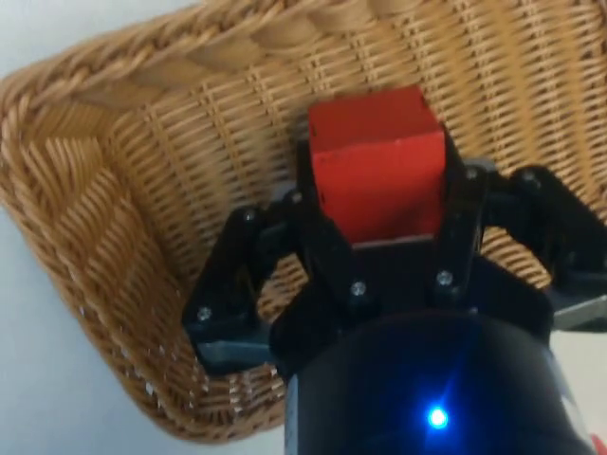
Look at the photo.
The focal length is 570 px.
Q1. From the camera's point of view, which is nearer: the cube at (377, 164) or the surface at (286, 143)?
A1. The cube at (377, 164).

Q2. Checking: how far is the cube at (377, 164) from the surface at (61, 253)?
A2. 125 mm.

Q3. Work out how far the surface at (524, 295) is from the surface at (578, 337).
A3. 268 mm.

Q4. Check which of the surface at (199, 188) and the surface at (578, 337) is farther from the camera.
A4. The surface at (578, 337).

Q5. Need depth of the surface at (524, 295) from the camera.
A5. 139 mm.

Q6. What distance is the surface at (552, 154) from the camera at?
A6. 298 mm.

